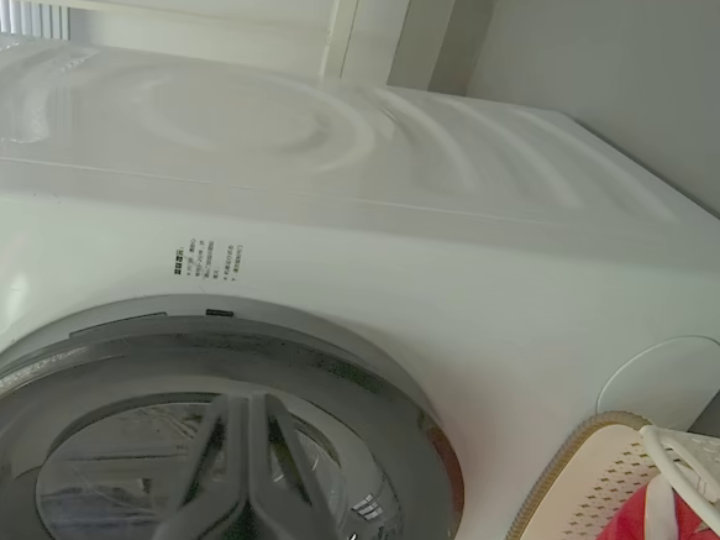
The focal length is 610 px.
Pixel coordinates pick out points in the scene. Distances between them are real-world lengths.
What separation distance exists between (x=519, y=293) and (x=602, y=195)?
0.156 m

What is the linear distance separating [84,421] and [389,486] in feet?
0.857

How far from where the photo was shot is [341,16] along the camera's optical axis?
1.164 metres

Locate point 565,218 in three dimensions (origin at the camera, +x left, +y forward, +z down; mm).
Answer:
(-151, 508, -38)

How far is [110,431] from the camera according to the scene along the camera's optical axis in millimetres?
462

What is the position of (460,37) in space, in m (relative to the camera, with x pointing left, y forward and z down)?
(-0.167, 1.159, -0.409)

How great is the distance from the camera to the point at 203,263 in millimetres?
406

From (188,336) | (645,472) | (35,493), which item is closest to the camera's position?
(188,336)

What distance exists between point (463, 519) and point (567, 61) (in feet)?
2.106

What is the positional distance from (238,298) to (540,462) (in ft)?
1.071

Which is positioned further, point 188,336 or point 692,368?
point 692,368

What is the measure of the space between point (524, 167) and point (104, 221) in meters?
0.381

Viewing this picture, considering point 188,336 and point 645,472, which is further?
point 645,472

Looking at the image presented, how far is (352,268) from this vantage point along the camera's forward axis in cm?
43.2

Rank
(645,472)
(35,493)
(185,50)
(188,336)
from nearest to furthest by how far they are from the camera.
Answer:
1. (188,336)
2. (35,493)
3. (645,472)
4. (185,50)

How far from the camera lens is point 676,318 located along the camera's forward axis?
1.680 ft

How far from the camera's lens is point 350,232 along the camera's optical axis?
0.418 m

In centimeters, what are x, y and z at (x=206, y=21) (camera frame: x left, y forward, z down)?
(29.0, 114.4, -47.2)

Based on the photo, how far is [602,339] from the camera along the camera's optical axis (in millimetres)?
510

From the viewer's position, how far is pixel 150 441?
1.594 ft

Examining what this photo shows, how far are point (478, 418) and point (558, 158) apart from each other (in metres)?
0.269

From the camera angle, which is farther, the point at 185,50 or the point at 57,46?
the point at 185,50

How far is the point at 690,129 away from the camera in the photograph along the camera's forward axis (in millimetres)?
689
